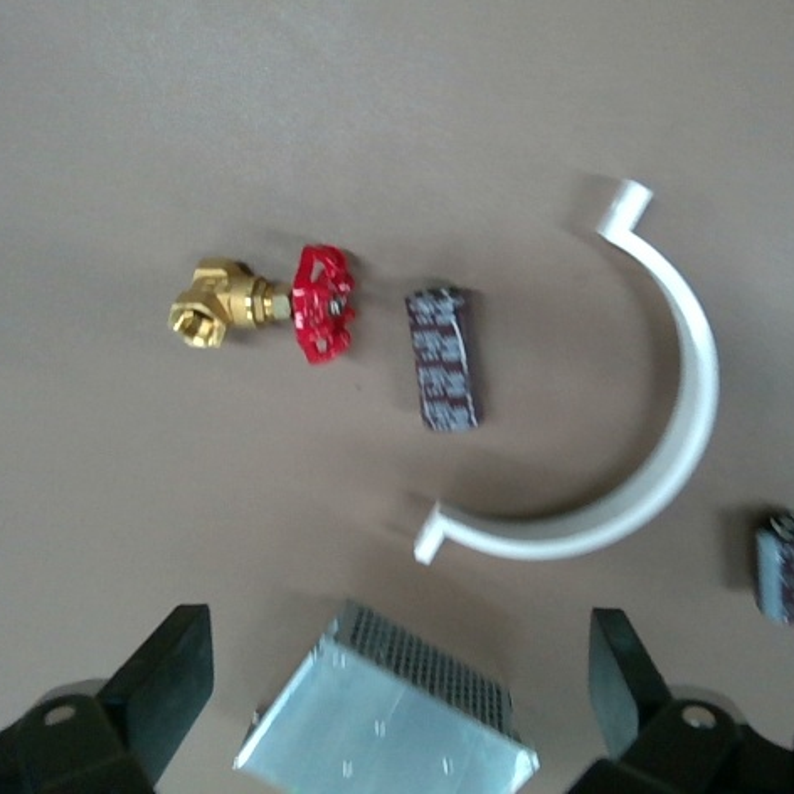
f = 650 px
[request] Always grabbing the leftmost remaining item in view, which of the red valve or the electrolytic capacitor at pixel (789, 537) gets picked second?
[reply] the electrolytic capacitor
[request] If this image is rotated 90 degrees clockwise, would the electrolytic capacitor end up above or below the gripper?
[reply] below
